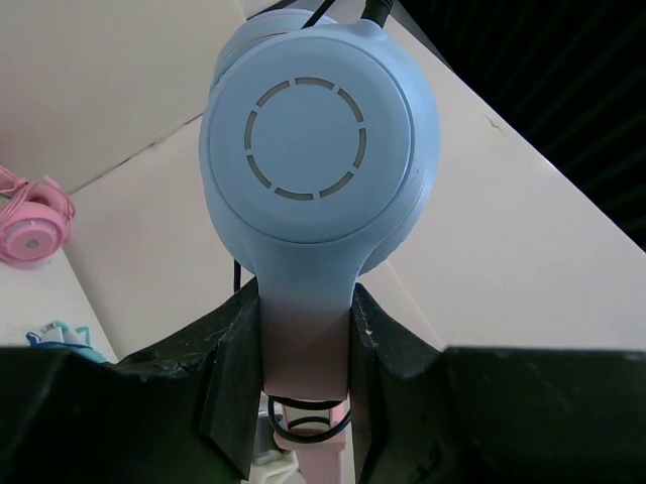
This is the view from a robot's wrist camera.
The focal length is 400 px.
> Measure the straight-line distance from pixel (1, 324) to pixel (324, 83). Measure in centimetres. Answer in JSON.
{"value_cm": 63.7}
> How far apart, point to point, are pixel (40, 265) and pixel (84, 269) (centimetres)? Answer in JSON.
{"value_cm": 11.6}
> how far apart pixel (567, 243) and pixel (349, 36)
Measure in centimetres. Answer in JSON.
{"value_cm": 79.7}
